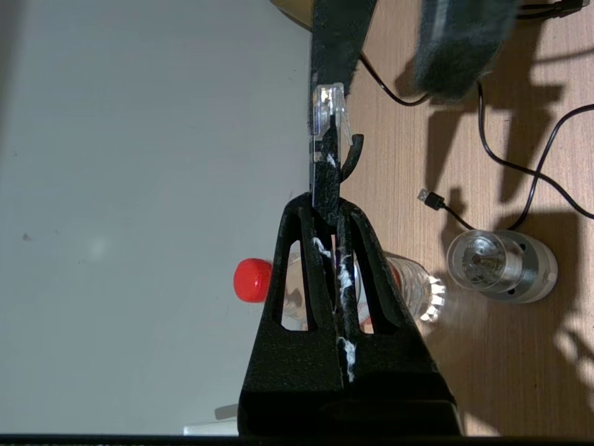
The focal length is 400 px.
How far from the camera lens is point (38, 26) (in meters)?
0.403

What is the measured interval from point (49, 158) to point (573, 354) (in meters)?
0.517

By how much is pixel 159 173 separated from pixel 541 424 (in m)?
0.459

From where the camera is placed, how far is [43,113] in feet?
1.309

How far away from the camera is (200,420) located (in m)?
0.477

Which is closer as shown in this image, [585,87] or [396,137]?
[585,87]

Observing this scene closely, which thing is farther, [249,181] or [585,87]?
[249,181]

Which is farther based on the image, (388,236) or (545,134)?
(388,236)

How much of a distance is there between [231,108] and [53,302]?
0.319 metres

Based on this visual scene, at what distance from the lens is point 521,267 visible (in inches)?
12.78

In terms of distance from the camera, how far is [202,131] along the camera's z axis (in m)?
0.513

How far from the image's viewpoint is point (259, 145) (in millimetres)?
569

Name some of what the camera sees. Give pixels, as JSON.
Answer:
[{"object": "round white-and-clear plug", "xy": [501, 267]}]

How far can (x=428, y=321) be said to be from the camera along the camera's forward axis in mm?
440

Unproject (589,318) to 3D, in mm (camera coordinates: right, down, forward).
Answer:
(239, 78, 330)

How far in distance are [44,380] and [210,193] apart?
269mm

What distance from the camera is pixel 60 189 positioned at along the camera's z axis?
40.3cm

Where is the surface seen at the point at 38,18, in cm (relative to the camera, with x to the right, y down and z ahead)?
(-26.5, -20.9, 40.4)
